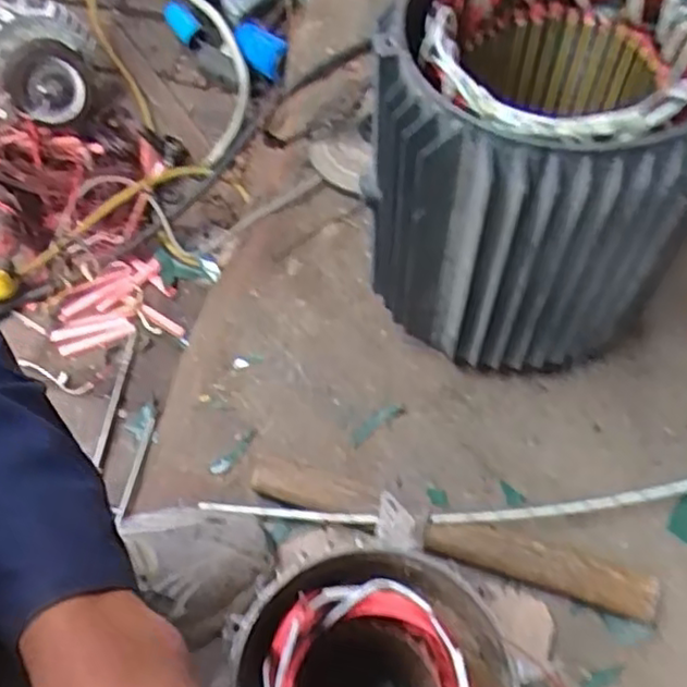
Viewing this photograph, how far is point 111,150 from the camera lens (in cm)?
100.8

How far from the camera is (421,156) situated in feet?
1.59

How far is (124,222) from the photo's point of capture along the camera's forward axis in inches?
36.91

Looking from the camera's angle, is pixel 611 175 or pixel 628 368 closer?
pixel 611 175

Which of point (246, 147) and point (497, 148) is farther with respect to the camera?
point (246, 147)

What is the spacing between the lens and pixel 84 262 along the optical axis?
92.3 centimetres

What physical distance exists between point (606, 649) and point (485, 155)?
379mm

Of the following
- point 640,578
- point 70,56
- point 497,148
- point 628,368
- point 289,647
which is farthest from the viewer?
point 70,56

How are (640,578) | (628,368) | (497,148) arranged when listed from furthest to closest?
1. (628,368)
2. (640,578)
3. (497,148)

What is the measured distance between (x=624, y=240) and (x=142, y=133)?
72.0 cm

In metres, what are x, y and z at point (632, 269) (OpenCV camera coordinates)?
(0.205, -0.051, 0.548)

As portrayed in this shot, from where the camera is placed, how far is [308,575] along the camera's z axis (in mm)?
411

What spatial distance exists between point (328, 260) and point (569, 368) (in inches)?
10.06

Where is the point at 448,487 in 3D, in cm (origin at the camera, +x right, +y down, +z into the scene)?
(8.8, 12.2, 62.2)

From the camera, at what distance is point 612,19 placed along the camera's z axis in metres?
0.57

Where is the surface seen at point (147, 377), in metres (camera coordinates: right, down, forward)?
(-0.239, 0.041, 0.875)

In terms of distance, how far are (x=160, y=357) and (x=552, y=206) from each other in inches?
21.90

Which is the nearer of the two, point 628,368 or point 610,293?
point 610,293

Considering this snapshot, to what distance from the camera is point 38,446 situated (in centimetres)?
29.5

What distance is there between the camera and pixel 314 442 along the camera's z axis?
0.65 m

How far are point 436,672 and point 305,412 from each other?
0.29 meters

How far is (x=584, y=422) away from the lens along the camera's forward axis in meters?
0.65

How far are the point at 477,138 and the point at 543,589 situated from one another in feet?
1.12
